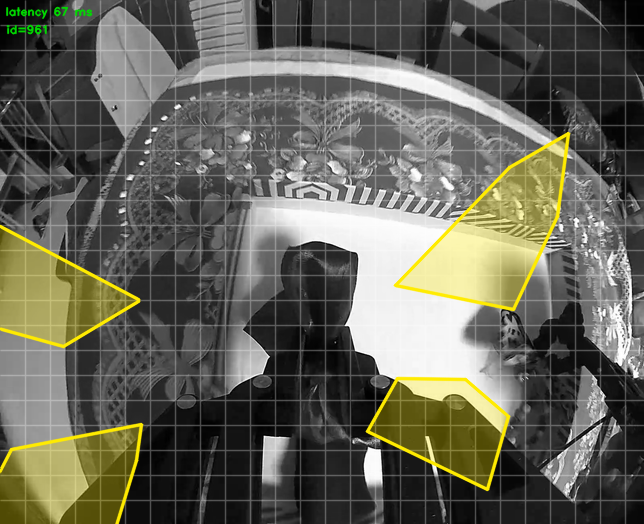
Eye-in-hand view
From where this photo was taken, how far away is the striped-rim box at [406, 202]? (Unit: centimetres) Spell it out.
sixteen centimetres
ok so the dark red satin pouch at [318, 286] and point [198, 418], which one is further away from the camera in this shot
the dark red satin pouch at [318, 286]
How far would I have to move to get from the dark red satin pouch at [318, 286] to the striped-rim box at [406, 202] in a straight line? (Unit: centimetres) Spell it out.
nine centimetres
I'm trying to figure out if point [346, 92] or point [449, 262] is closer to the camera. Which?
point [449, 262]
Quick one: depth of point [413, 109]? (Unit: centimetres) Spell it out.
twenty-four centimetres
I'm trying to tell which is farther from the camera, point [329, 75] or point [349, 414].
point [329, 75]
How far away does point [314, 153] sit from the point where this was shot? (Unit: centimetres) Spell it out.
twenty centimetres
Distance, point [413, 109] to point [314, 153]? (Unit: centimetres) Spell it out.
fifteen centimetres
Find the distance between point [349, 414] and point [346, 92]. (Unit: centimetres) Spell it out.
thirty centimetres
